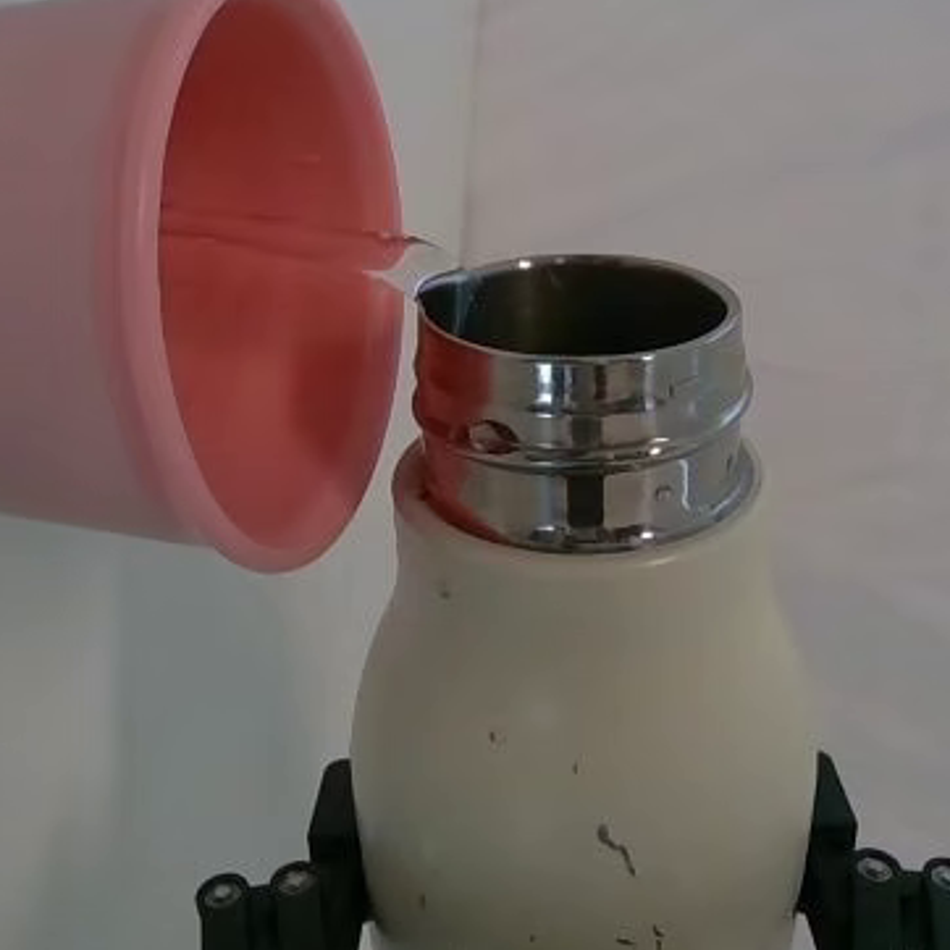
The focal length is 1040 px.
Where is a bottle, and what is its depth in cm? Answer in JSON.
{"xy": [586, 741], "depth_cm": 12.5}
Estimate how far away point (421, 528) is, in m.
0.126
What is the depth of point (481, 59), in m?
0.481
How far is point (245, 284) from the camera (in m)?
0.144
